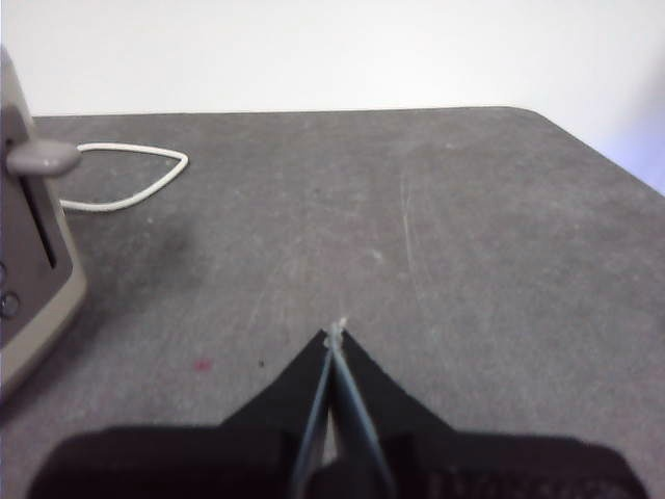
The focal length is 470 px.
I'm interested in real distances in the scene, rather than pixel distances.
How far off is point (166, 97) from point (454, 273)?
0.545 meters

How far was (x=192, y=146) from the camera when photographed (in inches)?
23.87

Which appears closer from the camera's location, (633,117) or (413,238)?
(413,238)

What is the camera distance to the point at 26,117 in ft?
0.832

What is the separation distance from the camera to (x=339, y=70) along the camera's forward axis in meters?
0.719

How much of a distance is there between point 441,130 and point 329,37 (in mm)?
214

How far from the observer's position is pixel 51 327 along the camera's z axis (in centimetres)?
28.0

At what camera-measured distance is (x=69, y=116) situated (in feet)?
2.276

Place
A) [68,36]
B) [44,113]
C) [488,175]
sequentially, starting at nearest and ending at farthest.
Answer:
[488,175] → [68,36] → [44,113]

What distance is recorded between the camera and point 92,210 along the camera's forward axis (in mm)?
452

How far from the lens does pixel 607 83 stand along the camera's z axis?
76.6 cm

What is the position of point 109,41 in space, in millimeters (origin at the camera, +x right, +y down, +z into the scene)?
(-325, -291, 662)

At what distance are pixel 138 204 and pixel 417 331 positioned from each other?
1.023 feet

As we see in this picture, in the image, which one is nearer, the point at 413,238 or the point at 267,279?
the point at 267,279

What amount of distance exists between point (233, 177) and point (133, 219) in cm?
12.5

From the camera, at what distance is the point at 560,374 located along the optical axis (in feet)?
0.969

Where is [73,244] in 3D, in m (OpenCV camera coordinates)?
(-0.172, -0.002, 0.303)

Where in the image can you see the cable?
(159, 186)
